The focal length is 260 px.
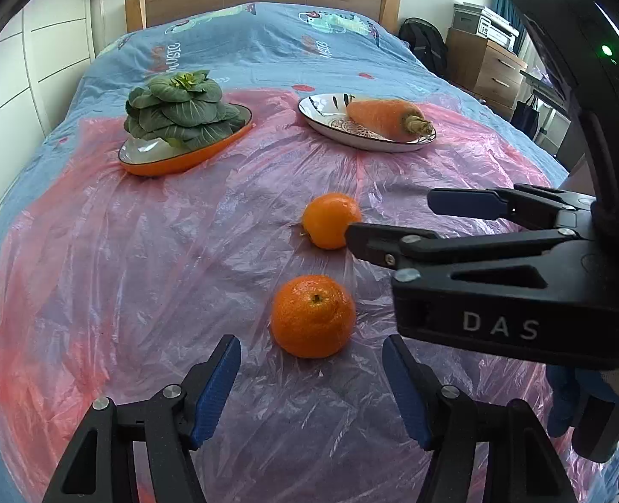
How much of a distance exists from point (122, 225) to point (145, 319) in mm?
95

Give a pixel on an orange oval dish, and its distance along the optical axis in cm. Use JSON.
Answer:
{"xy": [179, 158], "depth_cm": 21.9}

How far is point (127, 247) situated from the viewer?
6.45 inches

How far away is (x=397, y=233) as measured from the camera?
0.104m

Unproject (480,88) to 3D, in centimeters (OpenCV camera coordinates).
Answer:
(108.9, -108.0, 117.3)

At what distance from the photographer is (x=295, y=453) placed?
0.100m

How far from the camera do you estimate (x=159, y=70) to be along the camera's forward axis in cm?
60.8

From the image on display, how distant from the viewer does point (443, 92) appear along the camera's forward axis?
24.65 inches

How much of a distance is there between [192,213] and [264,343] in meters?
0.117

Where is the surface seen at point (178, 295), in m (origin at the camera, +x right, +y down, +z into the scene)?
(-0.082, 0.027, 0.148)

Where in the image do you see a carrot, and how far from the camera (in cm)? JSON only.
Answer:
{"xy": [382, 117], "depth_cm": 24.7}

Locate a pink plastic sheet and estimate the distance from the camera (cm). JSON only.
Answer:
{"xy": [158, 248], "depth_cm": 16.7}

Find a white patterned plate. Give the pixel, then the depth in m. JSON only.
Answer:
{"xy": [329, 111], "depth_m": 0.368}

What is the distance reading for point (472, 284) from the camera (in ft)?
0.197

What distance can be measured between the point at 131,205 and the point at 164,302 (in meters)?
0.113

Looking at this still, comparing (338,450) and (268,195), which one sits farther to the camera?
(268,195)

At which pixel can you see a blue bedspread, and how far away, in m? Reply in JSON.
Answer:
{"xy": [265, 47], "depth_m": 0.663}

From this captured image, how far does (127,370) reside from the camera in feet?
0.370

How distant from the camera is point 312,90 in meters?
0.415

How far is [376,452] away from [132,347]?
0.491 feet

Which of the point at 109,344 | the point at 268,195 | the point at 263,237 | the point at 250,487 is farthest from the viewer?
the point at 268,195

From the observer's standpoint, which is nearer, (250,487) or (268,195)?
(250,487)
